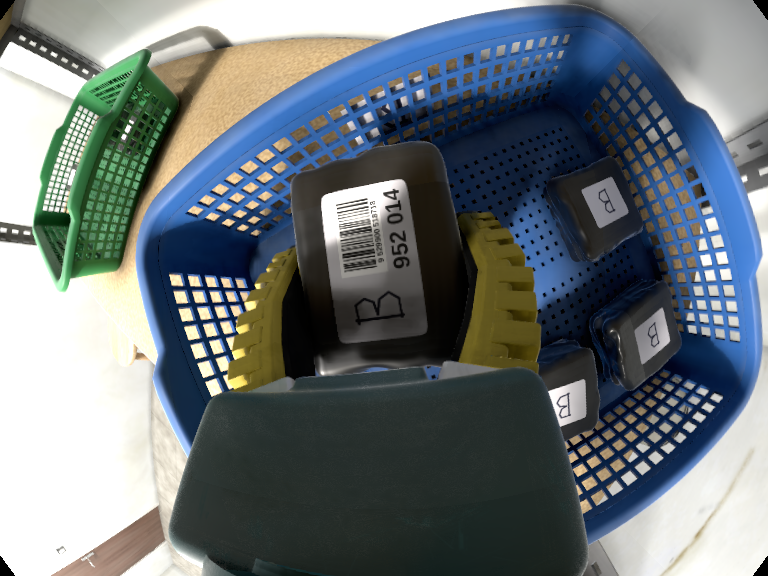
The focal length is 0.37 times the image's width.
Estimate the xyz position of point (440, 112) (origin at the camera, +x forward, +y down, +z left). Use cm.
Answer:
(16.8, -12.3, -4.0)

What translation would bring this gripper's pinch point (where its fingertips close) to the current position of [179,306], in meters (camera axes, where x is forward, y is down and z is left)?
(0.013, 0.029, 0.135)

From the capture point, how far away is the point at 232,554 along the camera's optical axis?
0.089 feet

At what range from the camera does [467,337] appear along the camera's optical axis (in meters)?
0.071

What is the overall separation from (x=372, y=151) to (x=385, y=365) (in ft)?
0.290

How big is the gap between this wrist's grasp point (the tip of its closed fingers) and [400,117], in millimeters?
103

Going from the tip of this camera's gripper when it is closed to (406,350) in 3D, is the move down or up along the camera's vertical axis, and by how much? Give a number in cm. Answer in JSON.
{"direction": "down", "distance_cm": 4.1}

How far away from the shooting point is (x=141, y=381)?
129.4 centimetres

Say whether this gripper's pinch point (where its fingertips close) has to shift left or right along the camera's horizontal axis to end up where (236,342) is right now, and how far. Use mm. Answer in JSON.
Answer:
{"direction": "left", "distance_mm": 51}

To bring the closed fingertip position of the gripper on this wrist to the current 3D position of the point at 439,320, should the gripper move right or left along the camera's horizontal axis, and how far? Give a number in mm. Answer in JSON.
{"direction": "right", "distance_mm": 21}

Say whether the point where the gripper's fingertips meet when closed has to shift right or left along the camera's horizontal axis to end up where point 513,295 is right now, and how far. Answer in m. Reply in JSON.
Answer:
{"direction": "right", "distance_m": 0.037}

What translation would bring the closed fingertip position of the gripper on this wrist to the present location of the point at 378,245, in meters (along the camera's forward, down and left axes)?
(-0.031, 0.000, 0.002)

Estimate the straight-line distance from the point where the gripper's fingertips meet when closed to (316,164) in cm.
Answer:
8.8

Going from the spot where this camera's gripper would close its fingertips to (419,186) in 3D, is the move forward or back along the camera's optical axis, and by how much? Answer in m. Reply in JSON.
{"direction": "back", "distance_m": 0.034}

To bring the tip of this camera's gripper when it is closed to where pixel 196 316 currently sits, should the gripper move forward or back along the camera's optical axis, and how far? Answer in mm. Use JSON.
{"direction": "forward", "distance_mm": 24}

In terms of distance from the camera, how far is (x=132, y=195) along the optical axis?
0.274 metres

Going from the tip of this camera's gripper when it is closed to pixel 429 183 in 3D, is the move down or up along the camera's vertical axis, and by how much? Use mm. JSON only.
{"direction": "up", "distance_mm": 25}

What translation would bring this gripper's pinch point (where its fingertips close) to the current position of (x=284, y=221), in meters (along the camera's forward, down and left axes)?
(0.082, -0.039, 0.083)

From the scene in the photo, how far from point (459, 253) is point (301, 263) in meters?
0.064

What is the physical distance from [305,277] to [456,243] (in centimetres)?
6.3
